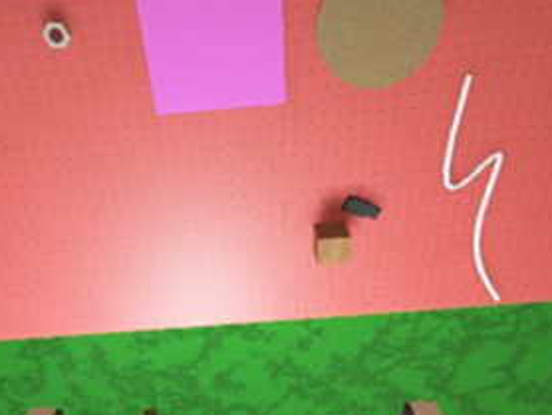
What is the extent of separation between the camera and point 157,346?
1.461 metres

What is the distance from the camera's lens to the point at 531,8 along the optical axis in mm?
372

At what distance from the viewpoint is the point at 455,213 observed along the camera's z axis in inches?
17.68

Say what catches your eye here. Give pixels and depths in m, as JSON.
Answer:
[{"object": "tile", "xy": [213, 32], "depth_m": 0.349}, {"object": "plug", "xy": [360, 207], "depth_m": 0.427}, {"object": "nut", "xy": [52, 40], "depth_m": 0.337}, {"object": "coaster", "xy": [380, 18], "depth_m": 0.359}, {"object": "block", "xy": [330, 243], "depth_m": 0.415}]

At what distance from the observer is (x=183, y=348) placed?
1.476 metres

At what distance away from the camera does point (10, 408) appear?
1526 millimetres

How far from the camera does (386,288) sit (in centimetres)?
48.3

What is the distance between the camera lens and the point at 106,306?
45.8 centimetres

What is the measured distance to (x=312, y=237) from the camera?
444 mm

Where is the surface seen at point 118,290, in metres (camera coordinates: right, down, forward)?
(-0.158, 0.084, 0.451)
